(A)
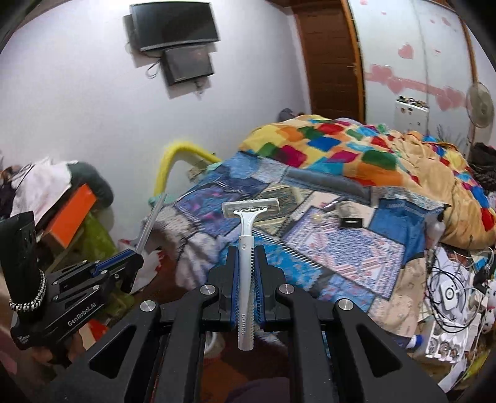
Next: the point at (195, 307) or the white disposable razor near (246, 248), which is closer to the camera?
the point at (195, 307)

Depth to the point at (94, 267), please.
155 millimetres

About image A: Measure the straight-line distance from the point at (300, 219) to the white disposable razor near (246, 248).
444 millimetres

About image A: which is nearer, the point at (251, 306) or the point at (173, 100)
the point at (251, 306)

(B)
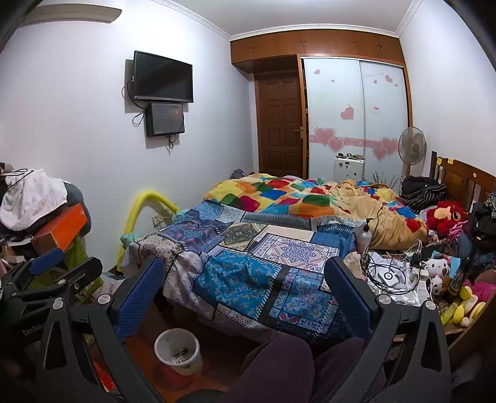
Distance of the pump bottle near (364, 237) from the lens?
688 millimetres

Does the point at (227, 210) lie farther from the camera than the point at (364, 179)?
no

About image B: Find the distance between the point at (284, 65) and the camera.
2332 millimetres

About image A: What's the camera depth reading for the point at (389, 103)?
1361 millimetres

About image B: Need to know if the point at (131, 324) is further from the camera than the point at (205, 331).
no

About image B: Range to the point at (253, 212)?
1093 millimetres

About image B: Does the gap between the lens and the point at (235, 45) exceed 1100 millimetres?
yes

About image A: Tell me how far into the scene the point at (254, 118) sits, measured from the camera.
1879 millimetres

